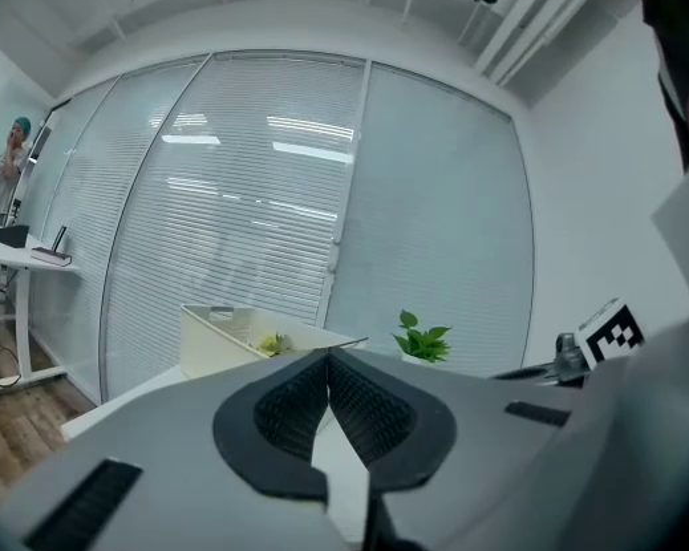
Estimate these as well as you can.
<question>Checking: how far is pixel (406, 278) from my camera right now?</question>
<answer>79.5 centimetres</answer>
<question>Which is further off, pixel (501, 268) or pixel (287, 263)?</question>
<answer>pixel (501, 268)</answer>
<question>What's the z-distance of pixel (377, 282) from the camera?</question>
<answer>77.8 centimetres</answer>
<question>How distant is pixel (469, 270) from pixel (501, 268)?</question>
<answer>21.3 centimetres</answer>
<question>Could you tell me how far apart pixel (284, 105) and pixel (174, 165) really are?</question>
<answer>63.0 centimetres</answer>
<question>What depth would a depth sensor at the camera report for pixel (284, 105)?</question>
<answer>77.5 centimetres</answer>
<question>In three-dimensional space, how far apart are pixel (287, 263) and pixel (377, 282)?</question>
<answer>35.5 centimetres</answer>
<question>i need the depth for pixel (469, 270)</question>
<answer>83.7 centimetres</answer>
